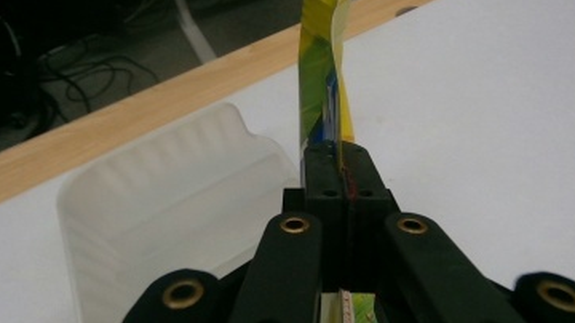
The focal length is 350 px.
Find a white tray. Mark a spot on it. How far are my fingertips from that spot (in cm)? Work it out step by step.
Where the fingertips would meet: at (328, 173), depth ≈ 11.4 cm
White tray: at (142, 223), depth ≈ 26.4 cm
Forward = object depth − fingertip depth = 26.4 − 11.4 = 15.0 cm
Right of the fingertips ≈ -12.9 cm
Down from the fingertips ≈ 4.8 cm
Distance = √(forward² + right² + down²) = √(15.0² + (-12.9)² + 4.8²) = 20.4 cm
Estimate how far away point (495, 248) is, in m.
0.26
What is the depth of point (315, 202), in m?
0.08
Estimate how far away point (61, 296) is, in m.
0.26
